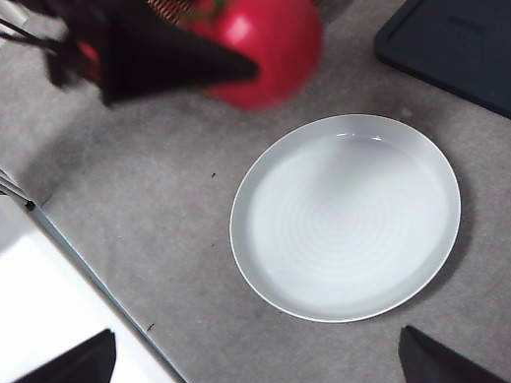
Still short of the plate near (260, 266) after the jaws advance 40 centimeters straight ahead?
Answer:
no
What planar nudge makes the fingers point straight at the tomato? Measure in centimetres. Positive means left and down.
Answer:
[-0.4, -8.1]
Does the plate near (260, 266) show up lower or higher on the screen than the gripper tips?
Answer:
higher
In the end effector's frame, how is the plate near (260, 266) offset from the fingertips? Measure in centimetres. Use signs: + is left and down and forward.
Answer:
[-0.2, 9.0, 23.9]
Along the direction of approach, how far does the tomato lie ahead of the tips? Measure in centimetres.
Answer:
15.2
